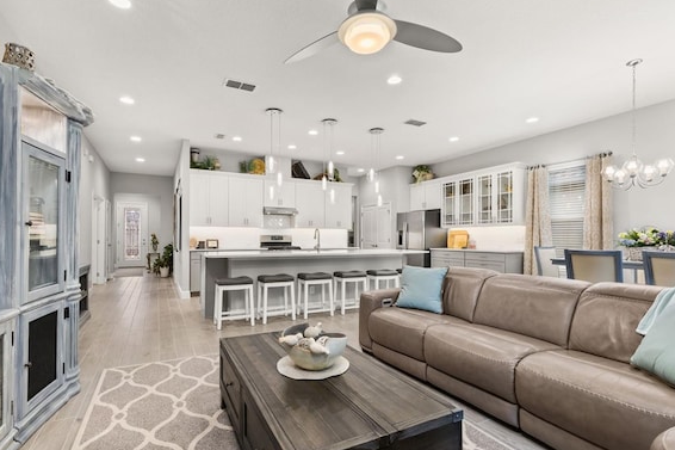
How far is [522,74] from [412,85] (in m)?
1.17

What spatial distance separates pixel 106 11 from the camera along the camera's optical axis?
2.57 meters

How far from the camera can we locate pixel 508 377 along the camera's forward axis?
6.48ft

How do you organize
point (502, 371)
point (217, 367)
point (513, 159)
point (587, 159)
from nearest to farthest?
1. point (502, 371)
2. point (217, 367)
3. point (587, 159)
4. point (513, 159)

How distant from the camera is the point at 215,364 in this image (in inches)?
118

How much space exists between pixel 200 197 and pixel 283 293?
2977mm

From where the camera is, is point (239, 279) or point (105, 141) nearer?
point (239, 279)

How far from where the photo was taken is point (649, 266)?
3028 mm

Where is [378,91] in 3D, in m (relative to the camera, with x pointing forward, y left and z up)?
(4.16, -0.49, 1.63)

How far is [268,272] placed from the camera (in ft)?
15.7

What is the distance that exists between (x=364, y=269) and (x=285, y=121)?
2705 millimetres

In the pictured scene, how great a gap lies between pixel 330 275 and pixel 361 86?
2.57 m

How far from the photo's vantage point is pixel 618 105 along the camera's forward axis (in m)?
4.79

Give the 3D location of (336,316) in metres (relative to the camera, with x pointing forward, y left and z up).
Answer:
(4.85, 0.02, -1.36)

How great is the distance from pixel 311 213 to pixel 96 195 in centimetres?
484

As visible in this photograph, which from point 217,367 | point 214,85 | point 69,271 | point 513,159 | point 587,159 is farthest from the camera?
point 513,159

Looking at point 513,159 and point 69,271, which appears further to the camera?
point 513,159

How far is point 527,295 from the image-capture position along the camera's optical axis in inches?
102

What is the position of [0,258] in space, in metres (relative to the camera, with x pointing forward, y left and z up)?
(1.78, 1.90, -0.19)

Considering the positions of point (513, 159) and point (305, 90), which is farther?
point (513, 159)

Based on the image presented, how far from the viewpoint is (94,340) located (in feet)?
11.7

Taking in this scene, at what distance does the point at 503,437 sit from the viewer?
6.51 feet

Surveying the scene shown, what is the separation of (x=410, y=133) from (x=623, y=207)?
329 cm
